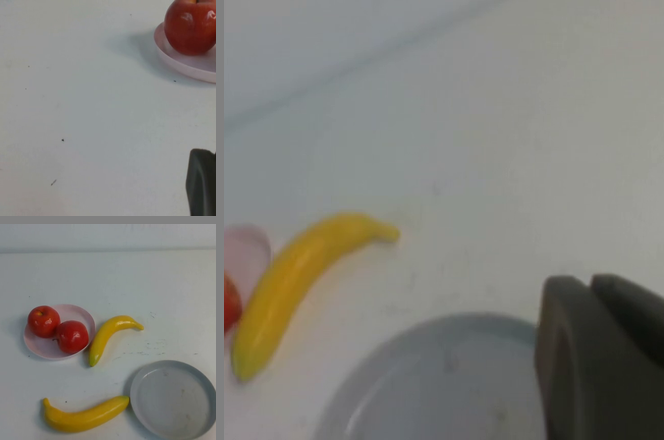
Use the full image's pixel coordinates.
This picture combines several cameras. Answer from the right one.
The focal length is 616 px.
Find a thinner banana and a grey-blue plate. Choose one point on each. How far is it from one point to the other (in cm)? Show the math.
Thinner banana: pixel (296, 282), depth ≈ 53.1 cm
Grey-blue plate: pixel (437, 389), depth ≈ 41.5 cm
Gap across the image ≈ 12.0 cm
Depth gap = 53.1 − 41.5 = 11.6 cm
Straight-line distance = √(gap across the image² + depth gap²) = √(12.0² + 11.6²) = 16.7 cm
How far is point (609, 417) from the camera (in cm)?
7.1
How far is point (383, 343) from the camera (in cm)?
47.2
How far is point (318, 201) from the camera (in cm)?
66.0
